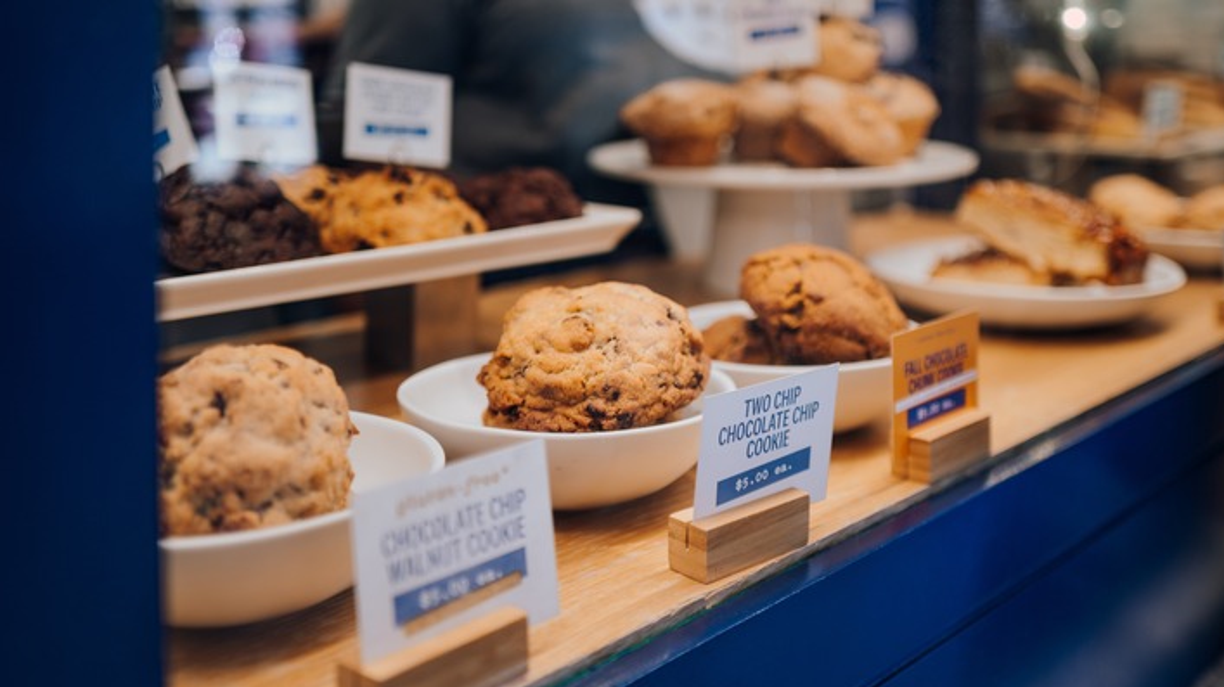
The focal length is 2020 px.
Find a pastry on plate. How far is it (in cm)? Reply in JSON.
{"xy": [251, 440], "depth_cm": 86.1}
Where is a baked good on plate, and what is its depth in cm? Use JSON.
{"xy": [592, 360], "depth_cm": 100.0}
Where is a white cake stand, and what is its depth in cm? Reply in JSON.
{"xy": [764, 199], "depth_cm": 146.6}
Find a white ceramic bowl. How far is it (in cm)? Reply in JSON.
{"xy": [565, 450], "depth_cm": 97.3}
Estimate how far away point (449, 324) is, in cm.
119.0
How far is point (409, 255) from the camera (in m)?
1.120
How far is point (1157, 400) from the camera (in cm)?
134.6
